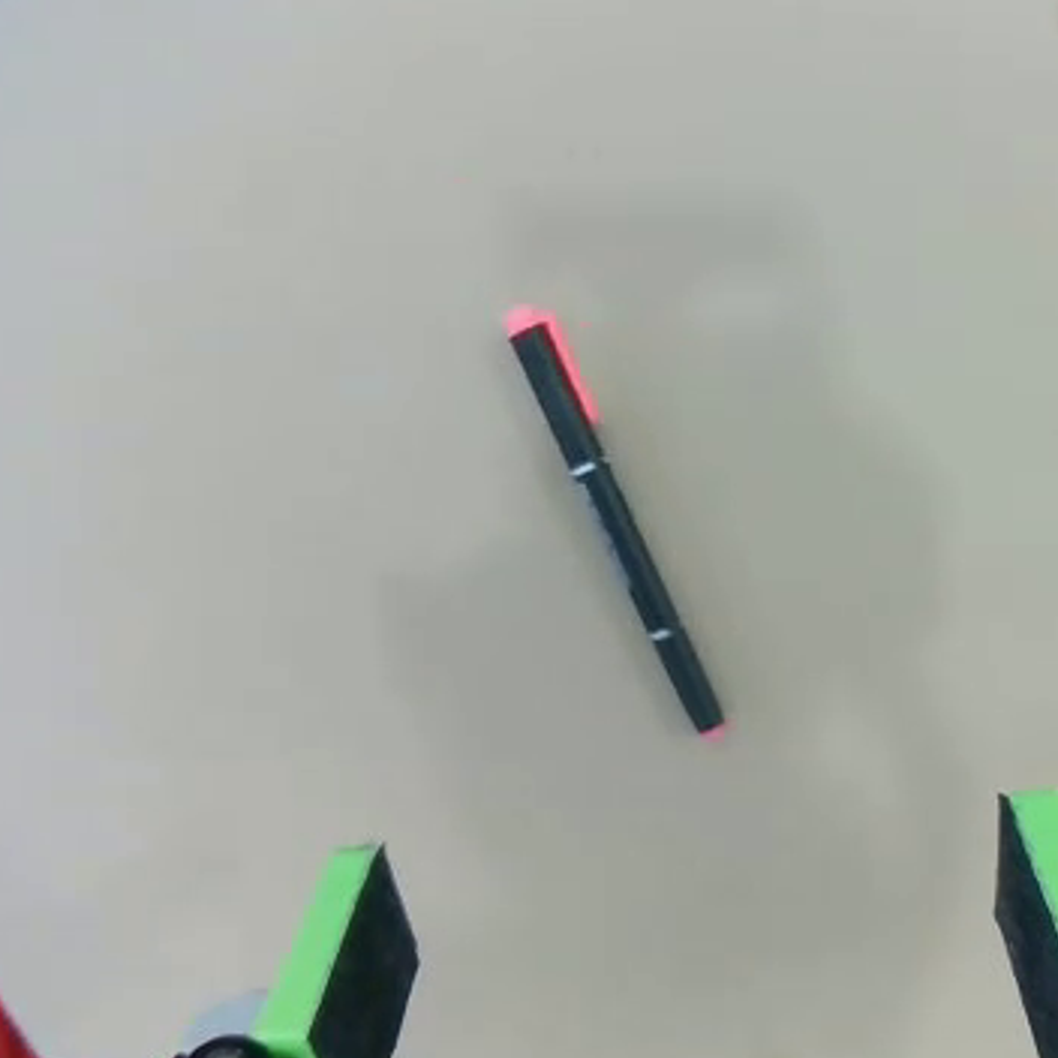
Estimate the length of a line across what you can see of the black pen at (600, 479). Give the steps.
Real span ≈ 13.7 cm
Opposite edges: (523, 309), (717, 736)
Span in pixels = √((717 - 523)² + (736 - 309)²) = 469 px
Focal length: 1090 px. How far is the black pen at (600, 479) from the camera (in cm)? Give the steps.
Depth = focal length × real span / span in pixels = 1090 × 13.7 / 469 = 31.8 cm
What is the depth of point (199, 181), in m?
0.311
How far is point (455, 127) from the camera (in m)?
0.306
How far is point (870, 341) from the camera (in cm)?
31.2
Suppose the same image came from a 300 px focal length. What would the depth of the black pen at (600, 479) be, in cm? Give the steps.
Depth = focal length × real span / span in pixels = 300 × 13.7 / 469 = 8.8 cm
